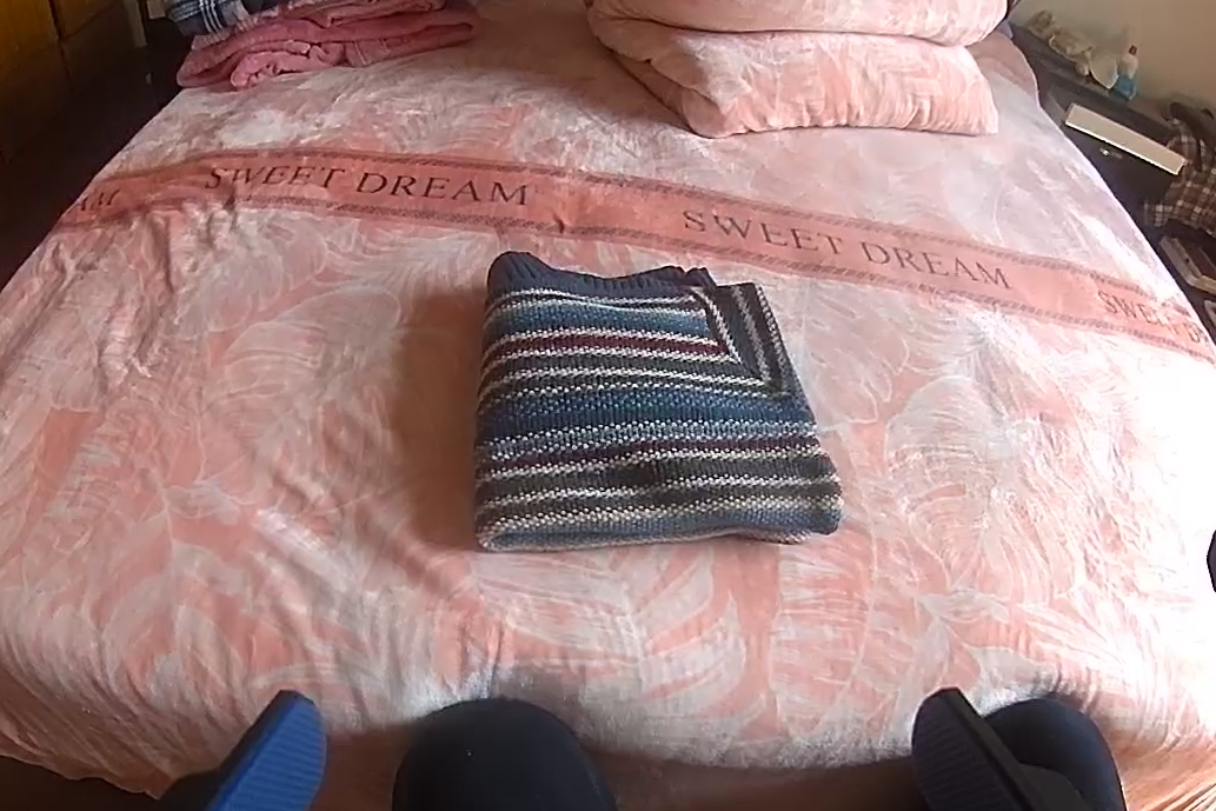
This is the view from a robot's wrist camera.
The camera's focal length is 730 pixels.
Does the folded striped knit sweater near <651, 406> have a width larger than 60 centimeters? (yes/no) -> No
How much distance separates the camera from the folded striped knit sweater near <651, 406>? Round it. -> The depth of the folded striped knit sweater near <651, 406> is 51 centimeters.
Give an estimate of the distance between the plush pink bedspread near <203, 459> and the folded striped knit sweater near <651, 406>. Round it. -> The plush pink bedspread near <203, 459> and the folded striped knit sweater near <651, 406> are 36 centimeters apart.
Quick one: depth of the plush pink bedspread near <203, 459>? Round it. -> The range from the camera to the plush pink bedspread near <203, 459> is 52 centimeters.
